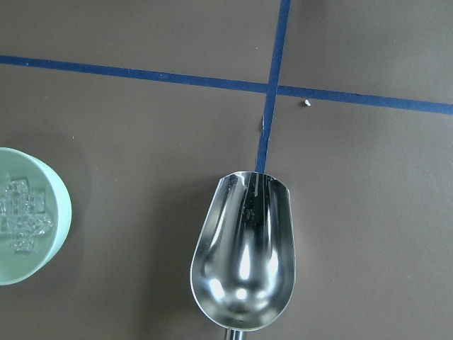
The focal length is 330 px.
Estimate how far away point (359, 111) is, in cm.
33.5
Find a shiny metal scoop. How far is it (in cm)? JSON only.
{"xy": [243, 278], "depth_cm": 31.6}
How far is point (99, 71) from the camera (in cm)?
37.1
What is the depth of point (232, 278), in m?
0.317
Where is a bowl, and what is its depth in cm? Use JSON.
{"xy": [18, 166], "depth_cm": 36.6}
